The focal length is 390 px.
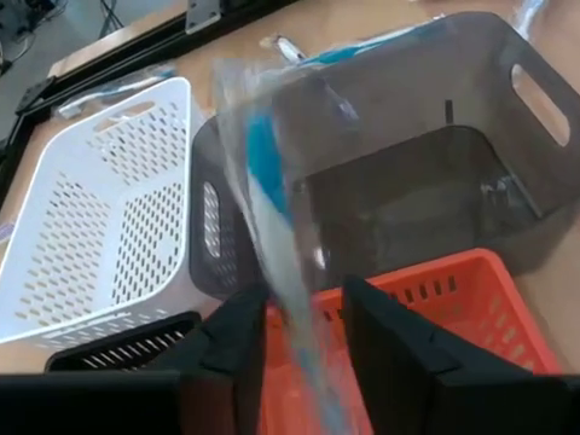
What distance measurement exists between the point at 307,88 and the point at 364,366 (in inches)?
8.17

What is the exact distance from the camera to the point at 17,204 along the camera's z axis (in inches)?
17.59

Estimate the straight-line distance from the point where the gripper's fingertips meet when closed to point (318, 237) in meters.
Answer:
0.166

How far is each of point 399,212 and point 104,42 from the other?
577mm

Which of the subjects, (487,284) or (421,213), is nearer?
(487,284)

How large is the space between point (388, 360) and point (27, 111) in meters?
0.638

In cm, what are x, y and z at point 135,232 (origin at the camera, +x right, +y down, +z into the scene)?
(-13.8, 1.4, 34.1)

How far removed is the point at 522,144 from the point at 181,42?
406 millimetres

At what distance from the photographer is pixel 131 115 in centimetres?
31.6

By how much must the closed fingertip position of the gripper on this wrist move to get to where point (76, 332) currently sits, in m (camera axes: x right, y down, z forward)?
(-0.124, 0.045, 0.103)

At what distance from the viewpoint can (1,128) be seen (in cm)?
266.1

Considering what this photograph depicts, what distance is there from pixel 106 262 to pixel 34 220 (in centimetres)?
7.1

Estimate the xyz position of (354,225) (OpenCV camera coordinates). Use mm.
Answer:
(43, 5, 270)

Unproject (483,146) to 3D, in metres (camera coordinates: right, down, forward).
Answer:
(0.129, -0.047, 0.269)

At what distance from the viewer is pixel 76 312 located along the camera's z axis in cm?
29.5

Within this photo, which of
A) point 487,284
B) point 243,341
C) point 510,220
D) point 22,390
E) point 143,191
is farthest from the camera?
point 143,191

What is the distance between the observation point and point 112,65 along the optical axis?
54.3 cm

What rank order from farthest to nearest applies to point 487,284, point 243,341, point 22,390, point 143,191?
point 143,191 > point 487,284 > point 243,341 > point 22,390

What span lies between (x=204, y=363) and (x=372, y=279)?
0.139m

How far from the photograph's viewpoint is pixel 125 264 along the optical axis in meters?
0.325

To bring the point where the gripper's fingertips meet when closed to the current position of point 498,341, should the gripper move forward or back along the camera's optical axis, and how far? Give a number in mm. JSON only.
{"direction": "forward", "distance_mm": 76}

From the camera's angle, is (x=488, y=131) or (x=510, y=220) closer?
(x=510, y=220)

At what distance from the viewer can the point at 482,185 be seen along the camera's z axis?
255 millimetres

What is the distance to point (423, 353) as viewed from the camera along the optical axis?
0.066m

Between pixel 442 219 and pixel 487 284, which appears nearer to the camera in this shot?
pixel 487 284

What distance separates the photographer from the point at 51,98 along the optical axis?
0.534 metres

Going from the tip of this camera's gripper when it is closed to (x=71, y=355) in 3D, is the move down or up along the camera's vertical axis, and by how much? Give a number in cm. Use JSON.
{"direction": "down", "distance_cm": 6.4}
